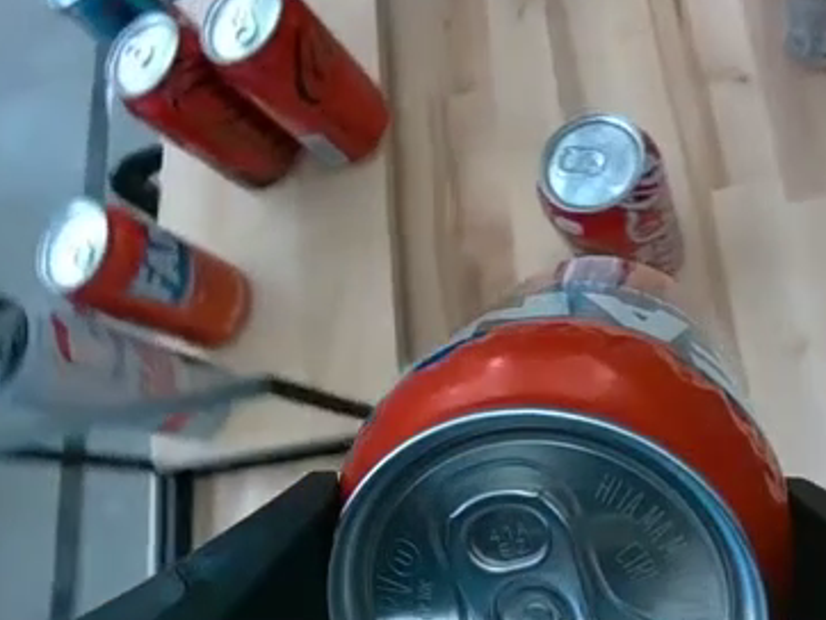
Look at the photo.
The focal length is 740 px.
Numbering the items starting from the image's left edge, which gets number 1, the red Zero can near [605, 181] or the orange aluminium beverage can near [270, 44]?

the orange aluminium beverage can

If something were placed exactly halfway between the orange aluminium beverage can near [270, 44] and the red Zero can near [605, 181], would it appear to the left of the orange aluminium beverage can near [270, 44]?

no

